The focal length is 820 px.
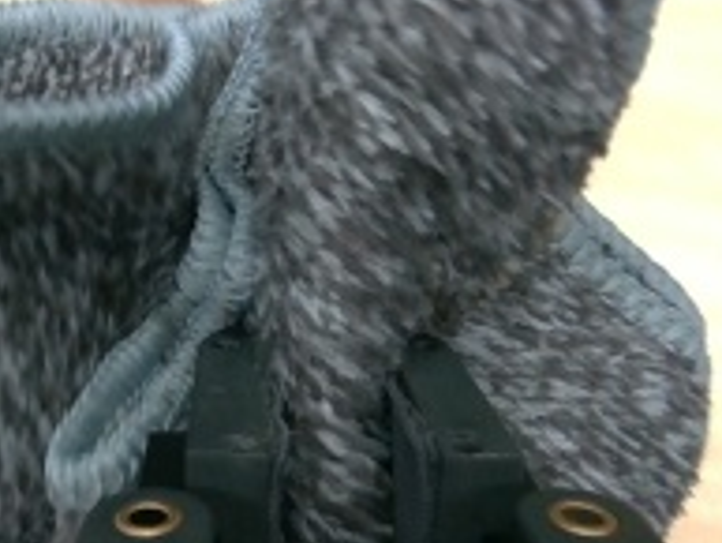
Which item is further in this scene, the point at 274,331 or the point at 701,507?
the point at 701,507

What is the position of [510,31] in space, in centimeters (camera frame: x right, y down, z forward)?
(1.4, -2.3, 8.3)

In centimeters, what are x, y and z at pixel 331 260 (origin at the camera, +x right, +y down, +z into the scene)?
(-0.3, -0.1, 8.5)

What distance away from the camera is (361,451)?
8.4cm

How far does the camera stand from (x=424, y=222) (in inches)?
3.40

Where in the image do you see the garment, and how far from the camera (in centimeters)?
(465, 114), 8.4 centimeters

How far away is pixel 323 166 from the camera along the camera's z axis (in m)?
0.083

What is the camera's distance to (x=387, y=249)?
85 millimetres

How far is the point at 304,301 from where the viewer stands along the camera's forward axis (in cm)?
8.5

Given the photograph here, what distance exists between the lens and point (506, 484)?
7.4cm

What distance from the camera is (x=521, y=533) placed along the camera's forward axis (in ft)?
0.227

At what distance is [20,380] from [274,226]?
61mm

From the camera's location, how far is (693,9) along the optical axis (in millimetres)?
249

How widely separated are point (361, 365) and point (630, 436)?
37mm

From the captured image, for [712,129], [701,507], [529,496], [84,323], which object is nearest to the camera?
[529,496]

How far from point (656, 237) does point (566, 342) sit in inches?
4.74

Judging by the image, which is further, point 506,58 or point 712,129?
point 712,129
